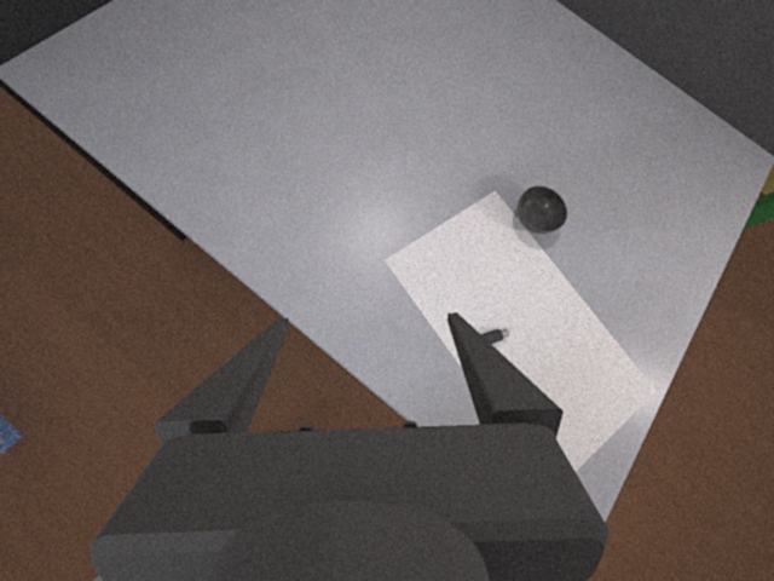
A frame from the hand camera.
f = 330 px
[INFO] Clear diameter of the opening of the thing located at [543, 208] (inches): 3.1
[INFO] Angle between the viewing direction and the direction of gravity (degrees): 17
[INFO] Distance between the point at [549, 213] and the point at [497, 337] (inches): 9.5
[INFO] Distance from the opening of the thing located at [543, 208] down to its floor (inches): 1.2
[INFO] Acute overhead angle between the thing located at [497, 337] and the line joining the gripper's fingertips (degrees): 16
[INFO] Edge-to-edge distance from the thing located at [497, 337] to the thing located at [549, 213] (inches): 6.4
